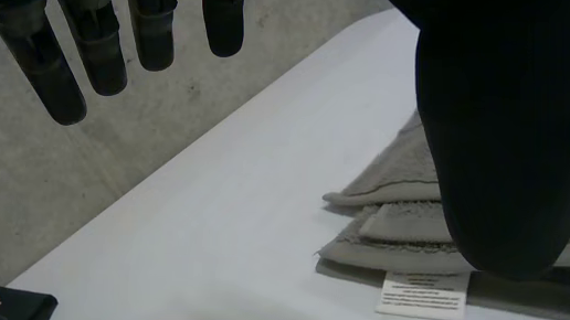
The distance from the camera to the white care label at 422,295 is 23.1 centimeters.
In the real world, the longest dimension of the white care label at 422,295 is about 4.4 centimeters.
